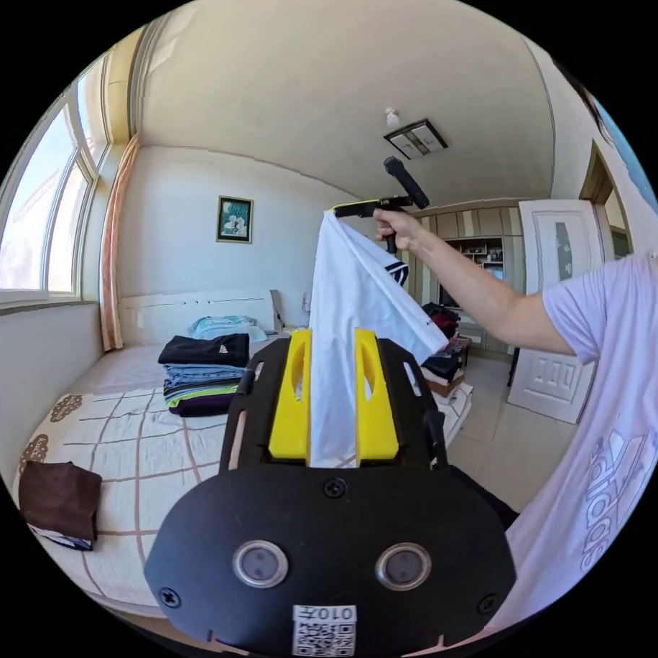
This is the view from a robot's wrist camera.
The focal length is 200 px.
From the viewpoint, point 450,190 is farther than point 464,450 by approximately 165 cm.
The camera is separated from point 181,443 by 53 cm.
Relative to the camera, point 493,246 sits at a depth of 321 cm.
